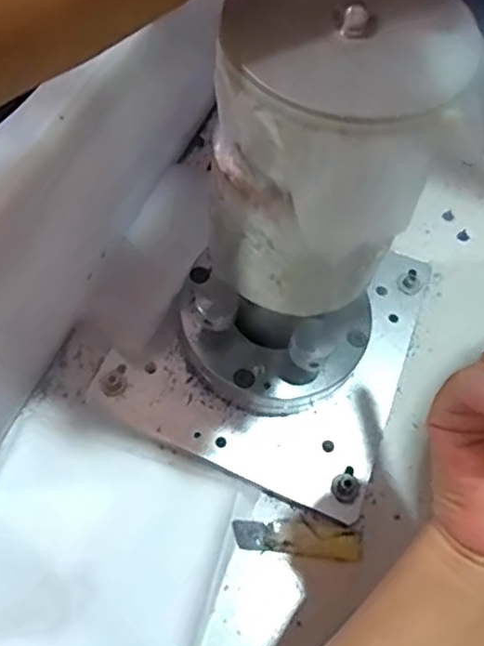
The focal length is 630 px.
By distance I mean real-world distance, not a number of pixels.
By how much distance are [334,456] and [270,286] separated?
0.168 meters

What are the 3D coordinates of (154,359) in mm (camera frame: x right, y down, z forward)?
(-66, 27, 477)

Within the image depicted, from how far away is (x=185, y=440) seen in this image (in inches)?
18.09

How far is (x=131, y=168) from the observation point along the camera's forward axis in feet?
1.589

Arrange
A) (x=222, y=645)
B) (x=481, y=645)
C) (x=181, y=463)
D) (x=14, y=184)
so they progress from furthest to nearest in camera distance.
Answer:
(x=181, y=463), (x=222, y=645), (x=14, y=184), (x=481, y=645)

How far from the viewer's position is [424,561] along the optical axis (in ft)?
0.907

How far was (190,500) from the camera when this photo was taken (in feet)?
1.459

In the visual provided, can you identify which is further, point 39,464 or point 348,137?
point 39,464

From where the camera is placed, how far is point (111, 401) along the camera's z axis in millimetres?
463

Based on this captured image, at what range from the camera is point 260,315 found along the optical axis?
468mm

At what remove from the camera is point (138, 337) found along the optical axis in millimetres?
475

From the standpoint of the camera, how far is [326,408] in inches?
18.74

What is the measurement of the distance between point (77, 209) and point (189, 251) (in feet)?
0.309

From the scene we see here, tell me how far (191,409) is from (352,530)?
0.136 metres

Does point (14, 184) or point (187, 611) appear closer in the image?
point (14, 184)

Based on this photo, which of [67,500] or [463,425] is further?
[67,500]

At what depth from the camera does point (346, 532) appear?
441mm

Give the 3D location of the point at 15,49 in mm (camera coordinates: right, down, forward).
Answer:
(-76, -92, 202)

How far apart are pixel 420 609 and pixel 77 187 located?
0.307 meters

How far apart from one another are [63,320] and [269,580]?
0.758 feet

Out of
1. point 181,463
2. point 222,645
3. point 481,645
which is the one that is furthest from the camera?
point 181,463

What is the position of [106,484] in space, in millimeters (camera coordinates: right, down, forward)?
(-94, 110, 444)

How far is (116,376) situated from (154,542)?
0.380 feet
